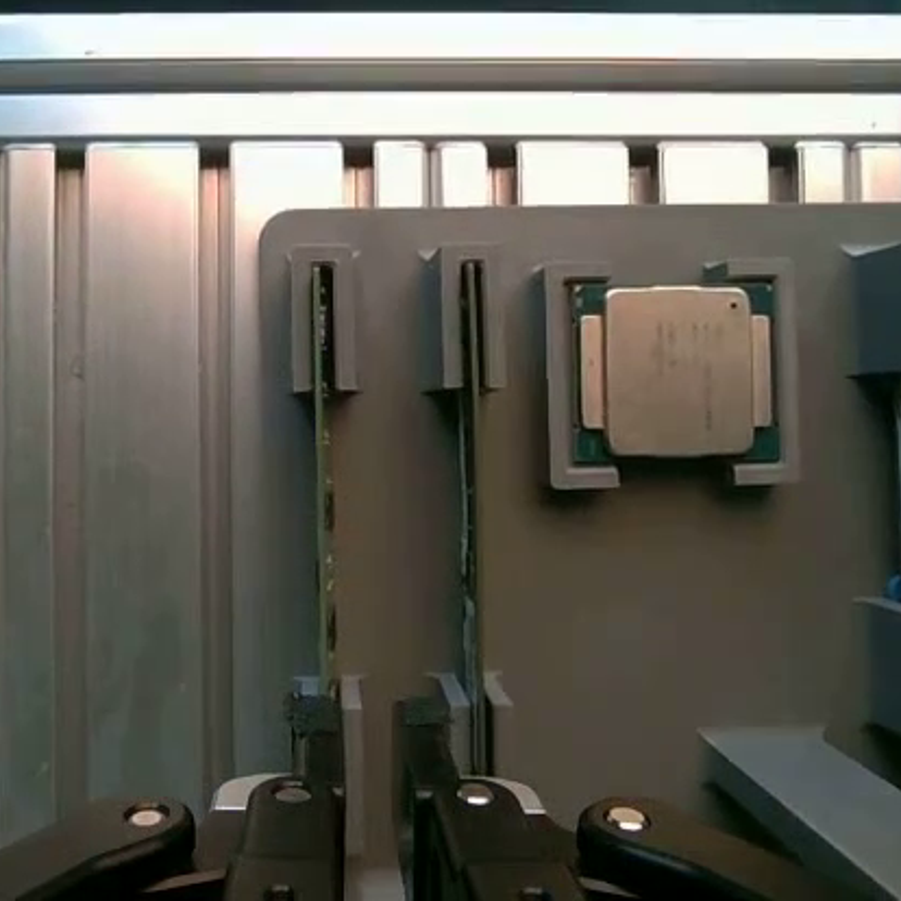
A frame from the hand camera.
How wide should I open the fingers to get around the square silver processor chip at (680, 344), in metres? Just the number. 0.039
